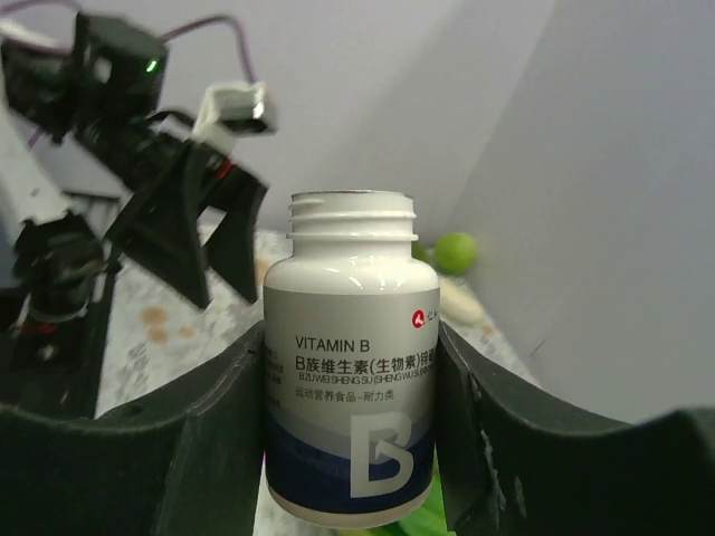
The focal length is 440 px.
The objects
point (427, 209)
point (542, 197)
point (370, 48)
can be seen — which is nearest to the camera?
point (370, 48)

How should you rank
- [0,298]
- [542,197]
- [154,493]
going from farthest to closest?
[542,197] → [0,298] → [154,493]

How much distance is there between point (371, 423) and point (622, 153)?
778mm

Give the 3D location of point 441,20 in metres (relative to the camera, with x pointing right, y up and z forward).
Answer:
(0.156, 0.468, 0.807)

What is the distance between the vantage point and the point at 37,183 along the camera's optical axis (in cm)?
50.4

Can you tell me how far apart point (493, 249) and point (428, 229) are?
0.671 feet

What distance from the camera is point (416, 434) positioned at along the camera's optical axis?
0.368 feet

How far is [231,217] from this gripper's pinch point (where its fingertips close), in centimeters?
30.7

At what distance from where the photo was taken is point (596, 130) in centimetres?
75.7

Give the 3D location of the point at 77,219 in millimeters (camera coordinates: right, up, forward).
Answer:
(-339, 65, 526)

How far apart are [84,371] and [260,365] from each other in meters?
0.53

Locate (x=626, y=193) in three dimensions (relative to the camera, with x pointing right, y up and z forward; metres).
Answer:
(0.434, 0.128, 0.703)

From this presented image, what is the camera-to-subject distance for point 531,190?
87.9 centimetres

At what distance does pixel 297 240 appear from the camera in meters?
0.12

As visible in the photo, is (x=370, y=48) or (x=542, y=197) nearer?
(x=370, y=48)

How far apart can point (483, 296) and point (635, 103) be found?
1.517ft

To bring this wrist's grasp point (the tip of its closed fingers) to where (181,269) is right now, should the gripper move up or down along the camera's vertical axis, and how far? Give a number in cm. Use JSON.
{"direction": "up", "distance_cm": 2.1}

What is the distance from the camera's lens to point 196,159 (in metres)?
0.31

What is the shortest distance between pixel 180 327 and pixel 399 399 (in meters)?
0.59

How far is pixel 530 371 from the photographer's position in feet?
2.72

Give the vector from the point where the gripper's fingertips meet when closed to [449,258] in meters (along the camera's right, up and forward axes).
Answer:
(0.206, 0.051, 0.832)

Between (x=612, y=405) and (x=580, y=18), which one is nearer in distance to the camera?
(x=612, y=405)

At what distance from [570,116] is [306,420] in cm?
87.3

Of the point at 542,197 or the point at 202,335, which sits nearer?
the point at 202,335

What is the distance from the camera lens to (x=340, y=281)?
0.10m

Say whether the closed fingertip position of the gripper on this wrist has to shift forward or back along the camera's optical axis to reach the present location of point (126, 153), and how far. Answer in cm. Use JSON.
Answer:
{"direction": "forward", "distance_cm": 20.8}

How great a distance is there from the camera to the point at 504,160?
95.1cm
